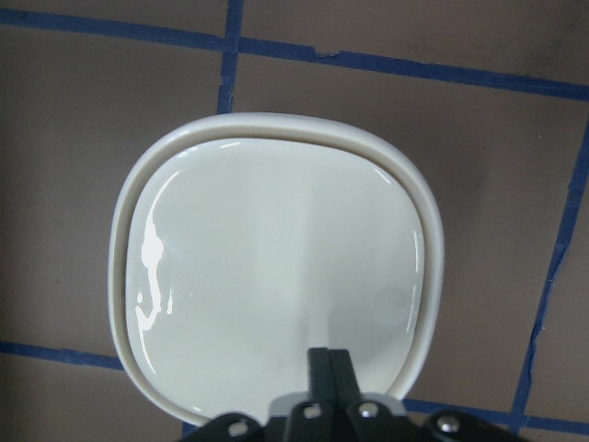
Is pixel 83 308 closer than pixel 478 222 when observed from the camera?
No

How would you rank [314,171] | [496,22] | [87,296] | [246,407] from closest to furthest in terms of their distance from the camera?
[314,171], [246,407], [496,22], [87,296]

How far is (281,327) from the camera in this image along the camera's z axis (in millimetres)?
176

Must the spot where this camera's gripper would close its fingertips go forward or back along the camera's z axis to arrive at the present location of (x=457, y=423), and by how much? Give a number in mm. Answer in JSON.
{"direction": "back", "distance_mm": 56}

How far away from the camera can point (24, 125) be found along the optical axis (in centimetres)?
28.8

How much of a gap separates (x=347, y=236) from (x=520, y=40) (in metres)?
0.198

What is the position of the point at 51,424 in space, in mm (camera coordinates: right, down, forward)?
(-196, 162, 332)

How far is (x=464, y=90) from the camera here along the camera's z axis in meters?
0.275

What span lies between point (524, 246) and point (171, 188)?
0.244m

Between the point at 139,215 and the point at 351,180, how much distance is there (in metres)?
0.083

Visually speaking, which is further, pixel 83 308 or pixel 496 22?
pixel 83 308

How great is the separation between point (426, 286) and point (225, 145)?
97 millimetres

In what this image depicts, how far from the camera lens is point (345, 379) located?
133 mm

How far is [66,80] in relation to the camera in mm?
281

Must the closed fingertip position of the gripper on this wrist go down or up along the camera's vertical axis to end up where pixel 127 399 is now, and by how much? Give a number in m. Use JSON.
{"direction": "down", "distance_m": 0.078}

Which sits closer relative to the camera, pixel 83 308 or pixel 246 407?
pixel 246 407

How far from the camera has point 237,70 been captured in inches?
10.89

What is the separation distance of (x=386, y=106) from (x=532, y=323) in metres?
0.186

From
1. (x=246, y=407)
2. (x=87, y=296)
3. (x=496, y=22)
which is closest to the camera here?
(x=246, y=407)

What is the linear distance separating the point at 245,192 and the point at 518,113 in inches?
8.16

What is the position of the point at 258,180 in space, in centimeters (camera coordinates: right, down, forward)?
(-1.6, -1.4, 16.2)

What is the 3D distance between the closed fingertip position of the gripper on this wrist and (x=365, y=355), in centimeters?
2.4

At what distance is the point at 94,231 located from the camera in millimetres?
301

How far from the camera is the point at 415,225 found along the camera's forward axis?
165 millimetres

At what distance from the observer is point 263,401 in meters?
0.183

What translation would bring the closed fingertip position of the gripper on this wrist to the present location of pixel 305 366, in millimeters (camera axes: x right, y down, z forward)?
(-9, 3, 20)

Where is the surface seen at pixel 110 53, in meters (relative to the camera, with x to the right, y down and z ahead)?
(-0.124, -0.107, 0.277)
